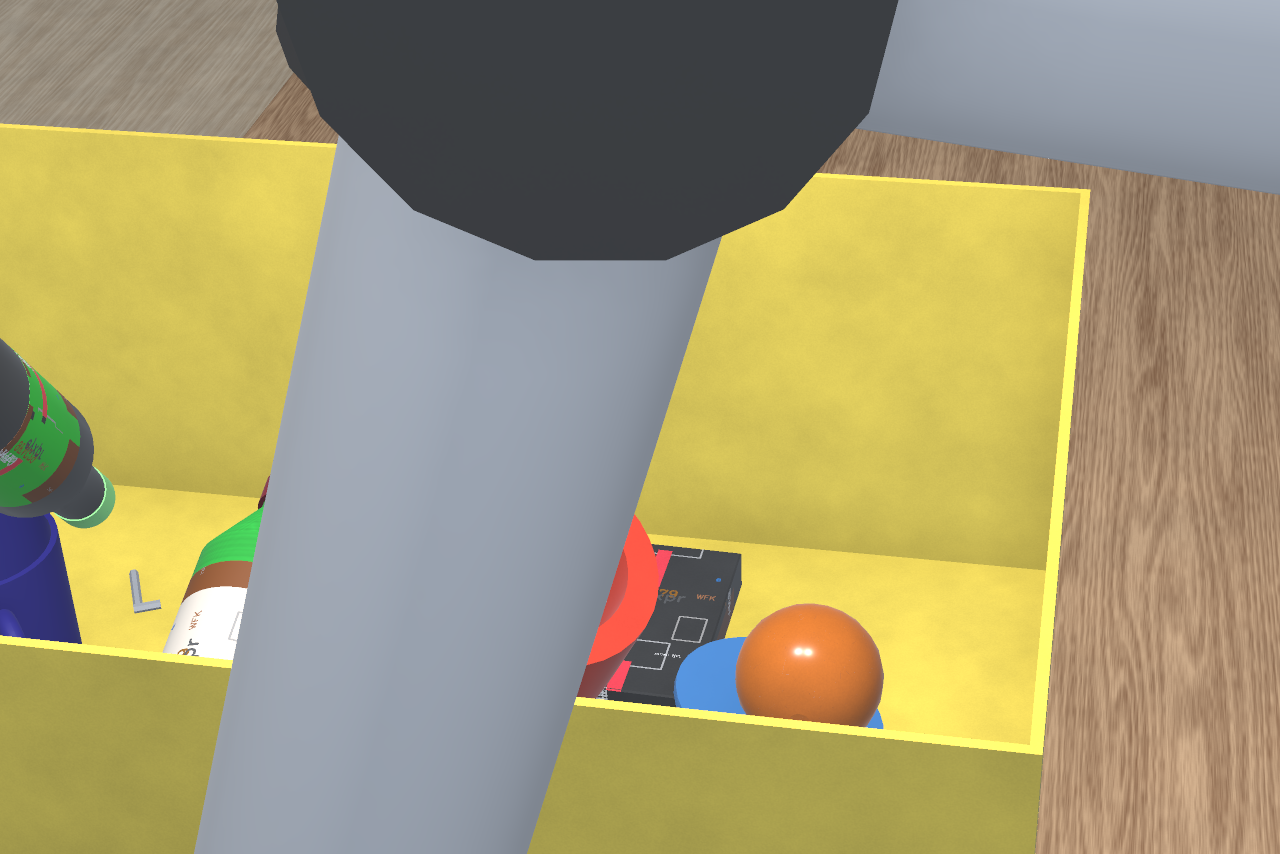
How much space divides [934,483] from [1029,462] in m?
0.050

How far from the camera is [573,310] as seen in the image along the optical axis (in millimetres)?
453

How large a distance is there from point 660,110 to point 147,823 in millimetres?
497

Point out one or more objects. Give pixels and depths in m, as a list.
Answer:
- hex key [138, 596]: 1.165 m

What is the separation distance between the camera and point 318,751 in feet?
1.719

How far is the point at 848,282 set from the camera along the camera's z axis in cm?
109.6

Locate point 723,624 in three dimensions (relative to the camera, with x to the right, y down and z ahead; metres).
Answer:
(0.041, 0.098, 1.117)

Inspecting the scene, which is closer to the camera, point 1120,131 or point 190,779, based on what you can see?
point 1120,131

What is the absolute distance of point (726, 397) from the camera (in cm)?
114.6

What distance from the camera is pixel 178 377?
47.64 inches

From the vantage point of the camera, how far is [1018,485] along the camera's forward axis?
1139 millimetres

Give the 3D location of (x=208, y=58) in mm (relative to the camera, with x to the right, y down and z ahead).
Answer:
(-665, -568, 3485)

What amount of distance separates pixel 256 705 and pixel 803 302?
611 millimetres

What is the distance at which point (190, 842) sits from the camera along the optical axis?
823 millimetres

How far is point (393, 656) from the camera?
50.2 centimetres

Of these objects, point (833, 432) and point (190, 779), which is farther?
point (833, 432)

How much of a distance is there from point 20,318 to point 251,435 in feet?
0.451
